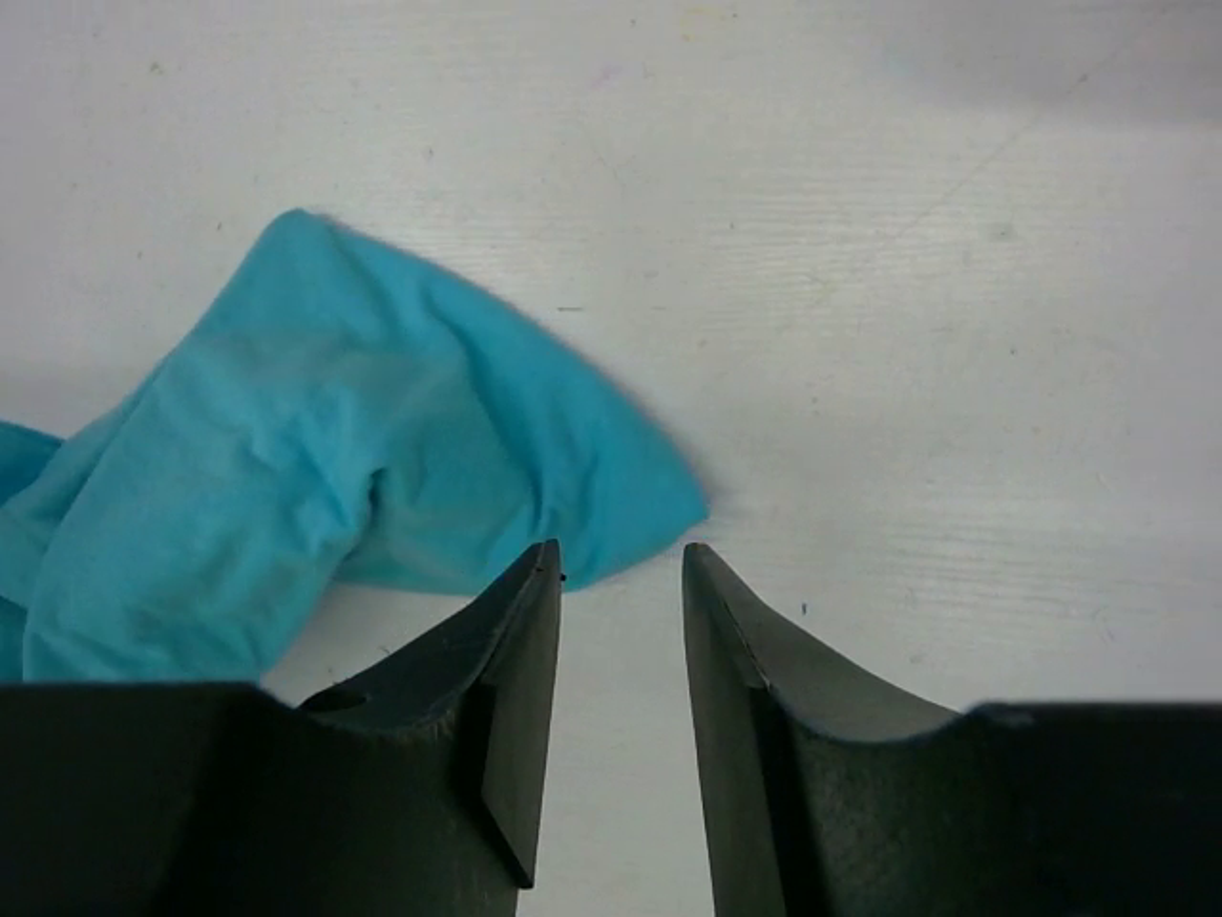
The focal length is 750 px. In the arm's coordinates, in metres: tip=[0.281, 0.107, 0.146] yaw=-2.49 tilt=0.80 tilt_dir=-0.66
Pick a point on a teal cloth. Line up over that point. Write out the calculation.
Teal cloth: at (363, 421)
Spot straight below the gripper: (717, 480)
Offset right in the picture ~ -0.114 m
Offset up in the picture ~ 0.023 m
Picture right, in the arm's axes = (cos(yaw), sin(yaw)) = (cos(-2.49), sin(-2.49)) = (-0.795, -0.606)
Picture up, in the arm's axes = (-sin(yaw), cos(yaw)) = (0.606, -0.795)
Move = offset right * picture right + offset up * picture up = -0.114 * (-0.795, -0.606) + 0.023 * (0.606, -0.795) = (0.105, 0.051) m
Goal = tip + move = (0.281, 0.107) + (0.105, 0.051) = (0.386, 0.158) m
Distance to move = sqrt(0.105**2 + 0.051**2) = 0.117 m
Lined up before moving (within 0.02 m)? 0.117 >= 0.02, so no
